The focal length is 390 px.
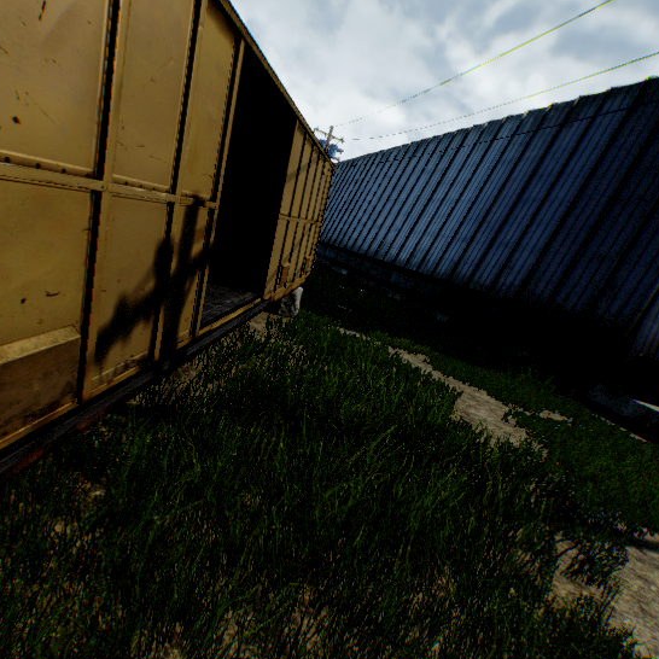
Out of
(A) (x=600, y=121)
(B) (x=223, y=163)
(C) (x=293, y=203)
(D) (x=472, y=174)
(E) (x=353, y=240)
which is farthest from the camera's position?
(E) (x=353, y=240)

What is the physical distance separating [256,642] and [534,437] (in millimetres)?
6071

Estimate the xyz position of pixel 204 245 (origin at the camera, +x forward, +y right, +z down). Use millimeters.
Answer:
(4011, -1314, -899)

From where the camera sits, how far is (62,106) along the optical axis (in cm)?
193

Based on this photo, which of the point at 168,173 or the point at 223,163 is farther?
the point at 223,163

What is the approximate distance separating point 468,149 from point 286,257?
763 inches

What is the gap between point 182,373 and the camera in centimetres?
519

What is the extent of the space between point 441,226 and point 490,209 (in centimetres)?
317

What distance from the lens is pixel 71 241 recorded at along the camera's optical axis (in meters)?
2.26

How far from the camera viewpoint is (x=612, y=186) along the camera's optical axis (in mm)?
13541

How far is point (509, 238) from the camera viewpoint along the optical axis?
16.7 m

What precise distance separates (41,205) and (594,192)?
1716cm

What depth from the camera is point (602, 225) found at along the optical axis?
13276 millimetres

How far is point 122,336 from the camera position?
119 inches

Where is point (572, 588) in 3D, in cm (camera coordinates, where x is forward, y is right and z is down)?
(354, 213, 225)

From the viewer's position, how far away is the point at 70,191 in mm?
2143

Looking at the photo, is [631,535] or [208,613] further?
[631,535]

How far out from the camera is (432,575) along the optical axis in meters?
3.03

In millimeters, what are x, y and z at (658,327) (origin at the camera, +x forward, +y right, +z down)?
(12228, 10371, -113)

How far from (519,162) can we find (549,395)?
12.9 m

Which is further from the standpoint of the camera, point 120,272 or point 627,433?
point 627,433

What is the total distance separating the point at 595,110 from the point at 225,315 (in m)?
18.3

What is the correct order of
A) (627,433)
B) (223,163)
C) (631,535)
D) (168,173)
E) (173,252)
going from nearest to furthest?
(168,173)
(173,252)
(223,163)
(631,535)
(627,433)
